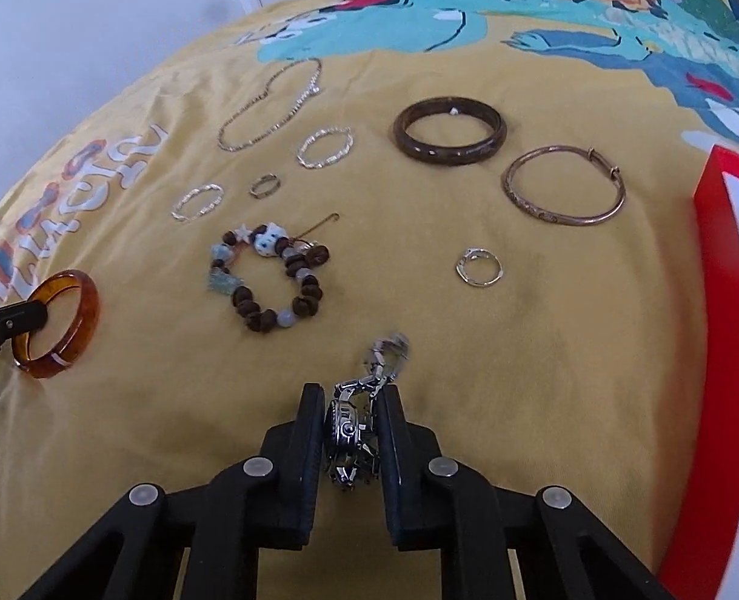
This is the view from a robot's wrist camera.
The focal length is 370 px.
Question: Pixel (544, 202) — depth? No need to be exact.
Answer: Roughly 0.17 m.

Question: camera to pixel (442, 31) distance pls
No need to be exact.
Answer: Around 0.35 m.

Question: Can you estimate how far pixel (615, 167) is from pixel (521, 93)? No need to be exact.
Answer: Roughly 0.10 m.

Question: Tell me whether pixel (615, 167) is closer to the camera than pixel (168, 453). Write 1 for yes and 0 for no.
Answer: 0

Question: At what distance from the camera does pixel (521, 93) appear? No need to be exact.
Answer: Maybe 0.23 m.

